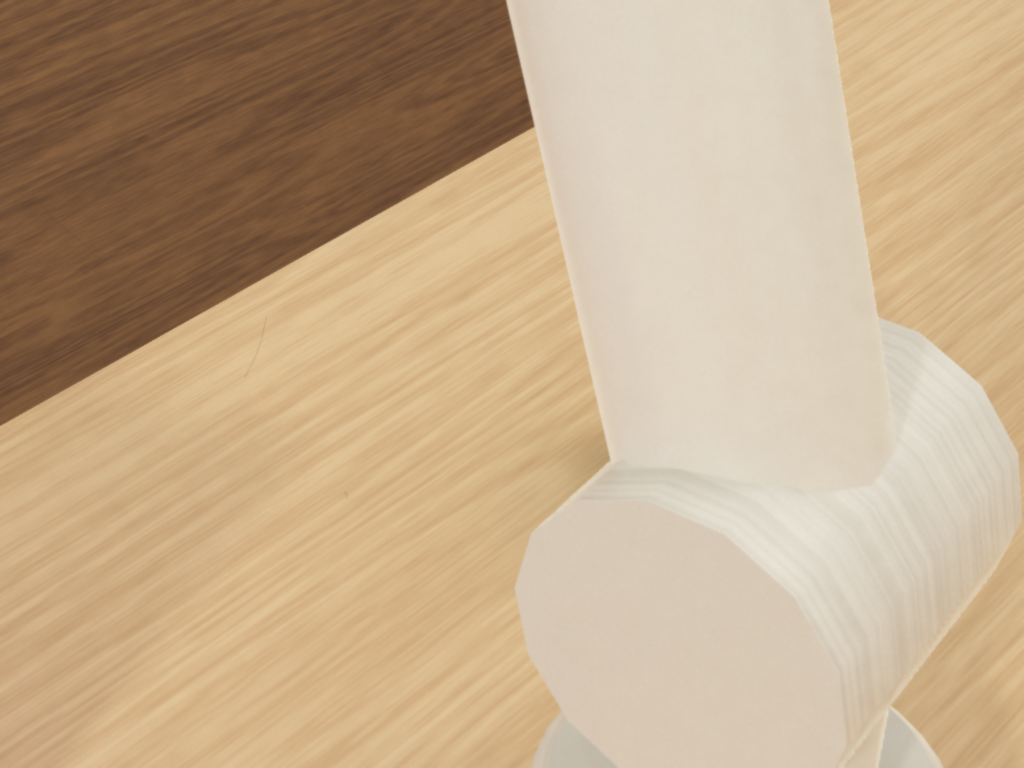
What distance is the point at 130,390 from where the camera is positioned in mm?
612

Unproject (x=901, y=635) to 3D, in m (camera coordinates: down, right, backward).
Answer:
(0.046, 0.072, -0.371)

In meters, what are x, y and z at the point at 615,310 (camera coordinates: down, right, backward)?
(-0.013, 0.018, -0.358)

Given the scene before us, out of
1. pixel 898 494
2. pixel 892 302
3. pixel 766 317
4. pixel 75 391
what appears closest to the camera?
pixel 766 317

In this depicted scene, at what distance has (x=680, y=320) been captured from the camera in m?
0.351

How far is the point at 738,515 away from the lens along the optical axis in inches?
13.99

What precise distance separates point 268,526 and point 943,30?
406 millimetres

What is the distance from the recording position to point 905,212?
0.708 metres

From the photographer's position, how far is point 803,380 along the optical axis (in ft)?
1.168

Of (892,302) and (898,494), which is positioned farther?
(892,302)

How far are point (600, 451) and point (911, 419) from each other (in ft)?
0.698

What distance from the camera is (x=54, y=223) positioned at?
3.116 feet

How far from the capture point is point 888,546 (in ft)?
1.210

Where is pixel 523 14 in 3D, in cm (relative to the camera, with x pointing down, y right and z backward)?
(-6.3, 0.2, -34.2)

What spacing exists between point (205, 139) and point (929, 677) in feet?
1.931

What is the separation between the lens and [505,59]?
1.180m

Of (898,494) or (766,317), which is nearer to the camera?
(766,317)

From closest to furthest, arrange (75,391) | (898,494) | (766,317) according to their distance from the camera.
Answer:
(766,317)
(898,494)
(75,391)

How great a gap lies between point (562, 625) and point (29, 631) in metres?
0.193

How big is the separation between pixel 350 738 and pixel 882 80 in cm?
40.4

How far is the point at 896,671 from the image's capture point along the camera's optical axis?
0.371 metres

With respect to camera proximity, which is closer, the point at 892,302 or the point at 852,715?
the point at 852,715

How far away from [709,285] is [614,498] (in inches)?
1.76
